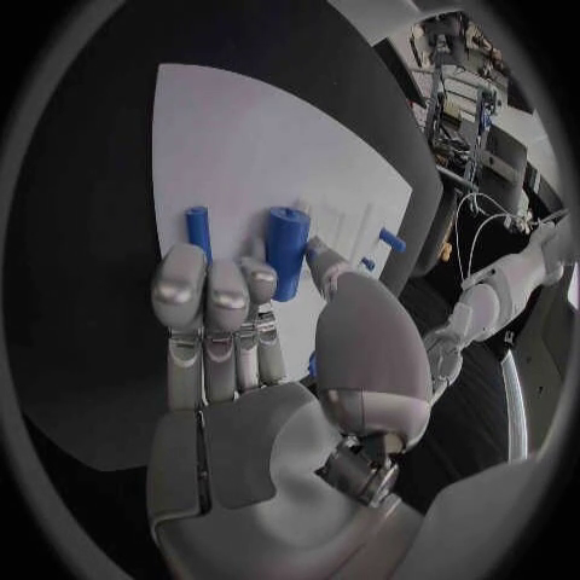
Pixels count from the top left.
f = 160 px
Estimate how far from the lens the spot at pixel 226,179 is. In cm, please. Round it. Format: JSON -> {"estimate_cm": 10}
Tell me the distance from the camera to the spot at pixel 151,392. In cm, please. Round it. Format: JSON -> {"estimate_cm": 14}
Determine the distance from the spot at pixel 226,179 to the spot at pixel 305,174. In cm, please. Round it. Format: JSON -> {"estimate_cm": 7}
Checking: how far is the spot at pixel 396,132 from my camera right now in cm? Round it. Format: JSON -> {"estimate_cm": 16}
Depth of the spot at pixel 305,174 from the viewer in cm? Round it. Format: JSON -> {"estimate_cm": 13}
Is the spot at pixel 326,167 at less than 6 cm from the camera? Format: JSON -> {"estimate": false}
